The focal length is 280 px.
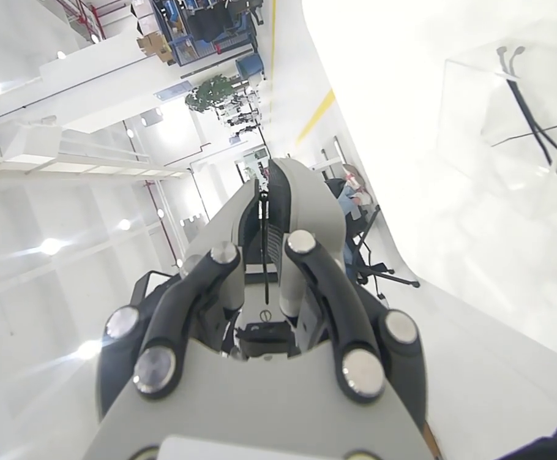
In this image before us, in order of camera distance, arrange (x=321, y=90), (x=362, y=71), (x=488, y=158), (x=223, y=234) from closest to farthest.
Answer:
(x=223, y=234) → (x=488, y=158) → (x=362, y=71) → (x=321, y=90)

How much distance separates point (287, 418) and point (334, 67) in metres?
0.55

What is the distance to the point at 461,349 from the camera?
213.4cm

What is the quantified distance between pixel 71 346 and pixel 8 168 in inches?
115.20

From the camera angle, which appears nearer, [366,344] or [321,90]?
[366,344]

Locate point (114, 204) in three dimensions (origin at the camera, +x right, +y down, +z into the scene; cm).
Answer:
(-343.4, -54.8, 544.7)

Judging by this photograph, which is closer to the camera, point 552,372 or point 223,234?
point 223,234

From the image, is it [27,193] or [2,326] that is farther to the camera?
[27,193]

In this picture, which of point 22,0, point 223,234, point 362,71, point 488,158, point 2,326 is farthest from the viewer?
point 22,0

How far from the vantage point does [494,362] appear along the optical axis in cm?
180.2

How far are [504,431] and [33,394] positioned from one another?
483.8 centimetres

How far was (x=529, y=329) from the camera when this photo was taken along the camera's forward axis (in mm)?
314

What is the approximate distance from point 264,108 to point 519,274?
19.692 feet

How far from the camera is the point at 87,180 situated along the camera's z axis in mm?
4999

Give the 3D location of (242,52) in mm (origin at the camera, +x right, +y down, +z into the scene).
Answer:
(-652, -3185, 4314)

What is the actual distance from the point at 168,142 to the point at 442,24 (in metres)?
6.77

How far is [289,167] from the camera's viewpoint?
110 millimetres

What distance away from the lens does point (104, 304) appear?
4.79 meters

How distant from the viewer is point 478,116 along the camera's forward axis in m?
0.23

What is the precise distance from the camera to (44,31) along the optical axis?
4.23 meters

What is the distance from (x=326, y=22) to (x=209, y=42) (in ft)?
14.16

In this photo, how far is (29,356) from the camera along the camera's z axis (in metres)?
3.76

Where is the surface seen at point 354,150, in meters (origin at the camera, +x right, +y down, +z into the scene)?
(0.675, -0.722, 2.383)
